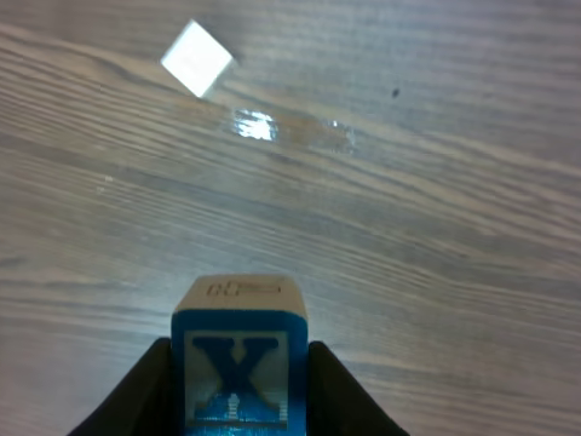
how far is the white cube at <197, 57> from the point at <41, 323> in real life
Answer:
244 millimeters
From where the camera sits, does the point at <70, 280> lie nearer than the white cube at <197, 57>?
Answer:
No
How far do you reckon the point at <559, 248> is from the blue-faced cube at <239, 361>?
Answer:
268 millimeters
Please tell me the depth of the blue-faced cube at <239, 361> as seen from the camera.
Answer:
80 millimeters
